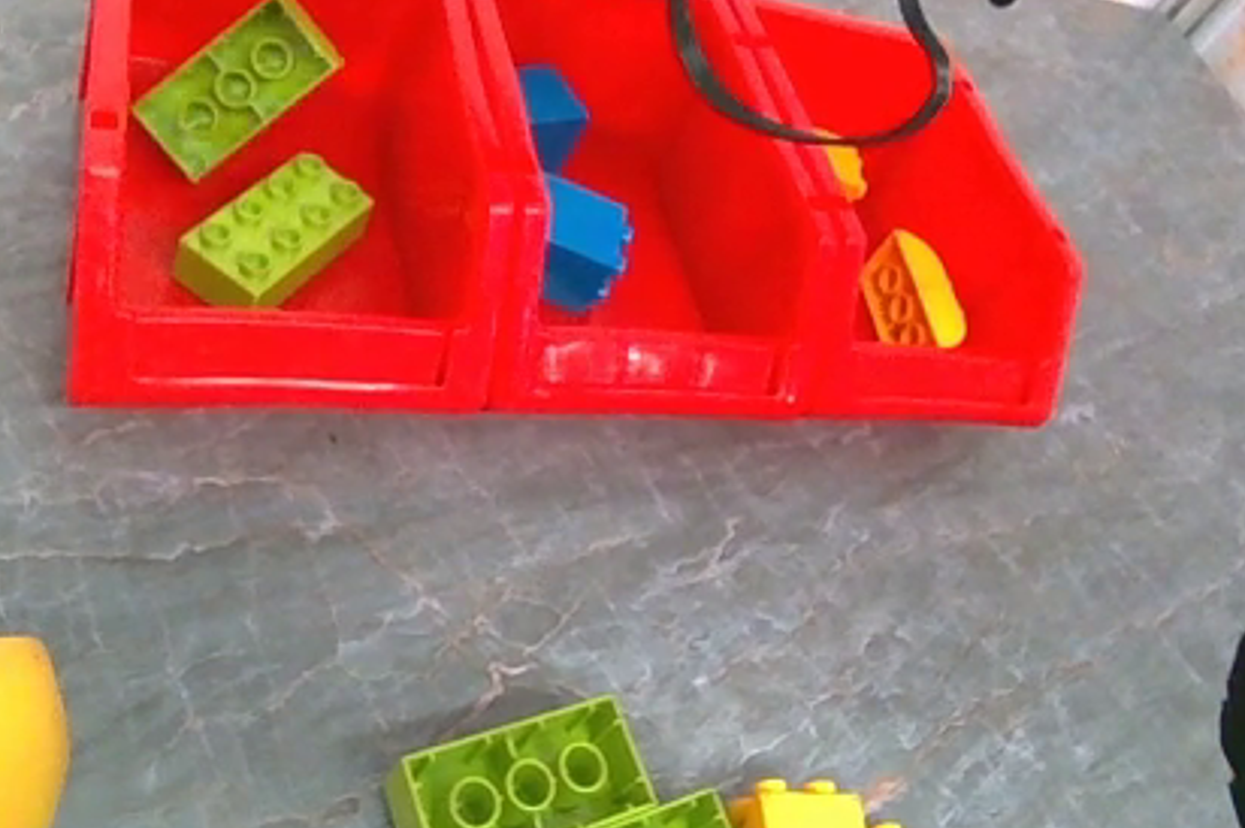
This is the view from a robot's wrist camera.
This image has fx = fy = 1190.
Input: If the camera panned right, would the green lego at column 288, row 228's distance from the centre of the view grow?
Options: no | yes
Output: yes
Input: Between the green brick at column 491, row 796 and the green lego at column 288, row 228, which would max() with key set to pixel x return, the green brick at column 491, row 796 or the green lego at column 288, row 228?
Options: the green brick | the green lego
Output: the green brick
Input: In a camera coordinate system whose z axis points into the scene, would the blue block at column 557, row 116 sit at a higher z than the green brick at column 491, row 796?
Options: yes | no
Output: yes
